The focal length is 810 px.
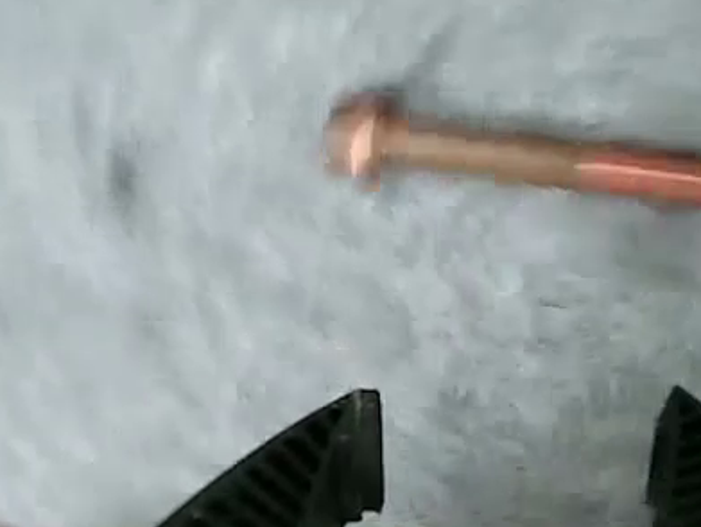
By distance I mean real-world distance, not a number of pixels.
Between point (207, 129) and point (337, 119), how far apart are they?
0.087 ft

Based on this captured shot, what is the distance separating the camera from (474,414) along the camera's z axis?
190 mm

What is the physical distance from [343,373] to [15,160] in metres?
0.084

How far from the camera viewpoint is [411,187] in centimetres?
16.1

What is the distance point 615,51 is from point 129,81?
9.0 centimetres

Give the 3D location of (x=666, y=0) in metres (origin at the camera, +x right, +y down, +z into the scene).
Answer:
(0.052, -0.044, 0.133)

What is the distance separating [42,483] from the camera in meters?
0.236

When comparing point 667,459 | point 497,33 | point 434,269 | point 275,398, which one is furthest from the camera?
point 275,398

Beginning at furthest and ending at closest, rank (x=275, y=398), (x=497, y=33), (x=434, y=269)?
(x=275, y=398), (x=434, y=269), (x=497, y=33)

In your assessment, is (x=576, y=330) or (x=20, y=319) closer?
(x=576, y=330)

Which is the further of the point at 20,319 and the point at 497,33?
the point at 20,319

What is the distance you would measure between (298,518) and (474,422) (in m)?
0.096

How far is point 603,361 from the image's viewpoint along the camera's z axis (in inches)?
6.84

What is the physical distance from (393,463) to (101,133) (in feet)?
0.340

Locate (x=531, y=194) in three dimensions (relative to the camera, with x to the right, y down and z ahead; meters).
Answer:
(0.035, -0.013, 0.156)

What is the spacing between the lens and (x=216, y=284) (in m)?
0.184

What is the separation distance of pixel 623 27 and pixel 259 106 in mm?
68

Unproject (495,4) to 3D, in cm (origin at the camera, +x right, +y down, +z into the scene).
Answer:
(2.5, -4.4, 13.9)

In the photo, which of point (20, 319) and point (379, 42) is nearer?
point (379, 42)

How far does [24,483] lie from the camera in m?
0.238

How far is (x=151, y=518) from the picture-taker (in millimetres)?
236

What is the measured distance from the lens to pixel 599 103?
0.144 m

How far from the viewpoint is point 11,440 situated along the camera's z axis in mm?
228
